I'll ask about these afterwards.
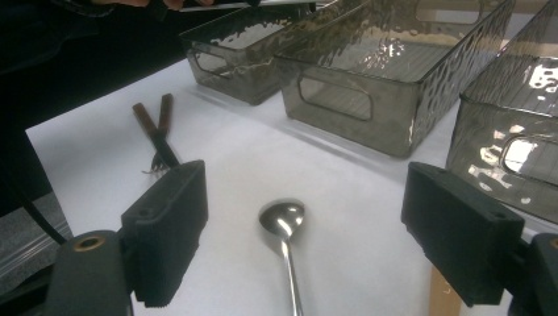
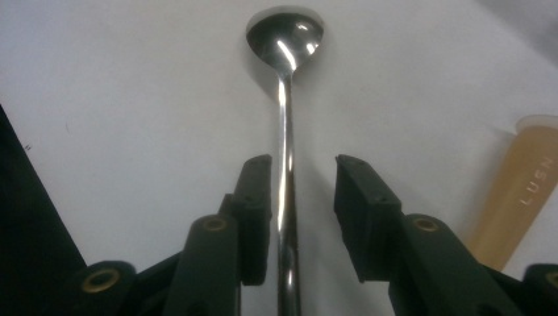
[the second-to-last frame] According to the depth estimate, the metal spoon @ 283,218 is 226 millimetres from the camera.
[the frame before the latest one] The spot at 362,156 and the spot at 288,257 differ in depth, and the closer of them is the spot at 288,257.
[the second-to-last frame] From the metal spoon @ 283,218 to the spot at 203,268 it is 70 millimetres.
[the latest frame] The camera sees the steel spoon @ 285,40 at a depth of 119 millimetres.
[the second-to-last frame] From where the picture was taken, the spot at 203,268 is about 212 millimetres away.
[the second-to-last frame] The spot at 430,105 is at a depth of 245 millimetres.
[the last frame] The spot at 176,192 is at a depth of 127 millimetres.
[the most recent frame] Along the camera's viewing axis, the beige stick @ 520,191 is 103 millimetres out.
